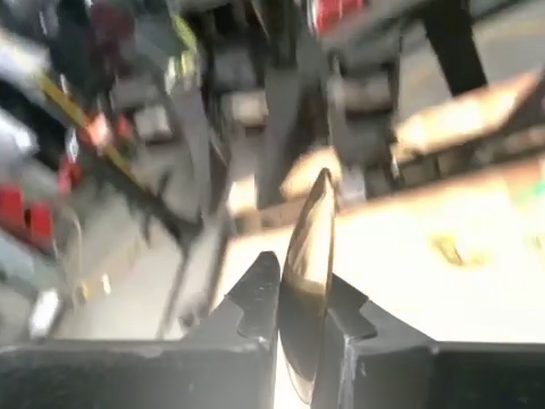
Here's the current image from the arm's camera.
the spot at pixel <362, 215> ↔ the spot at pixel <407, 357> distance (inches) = 25
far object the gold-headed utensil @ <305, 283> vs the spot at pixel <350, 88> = spot at pixel <350, 88>
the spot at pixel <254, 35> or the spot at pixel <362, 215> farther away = spot at pixel <362, 215>
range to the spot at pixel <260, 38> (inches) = 8
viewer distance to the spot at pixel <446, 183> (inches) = 24
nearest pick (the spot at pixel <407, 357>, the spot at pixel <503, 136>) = spot at pixel <407, 357>
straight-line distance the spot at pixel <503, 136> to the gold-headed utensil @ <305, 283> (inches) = 24
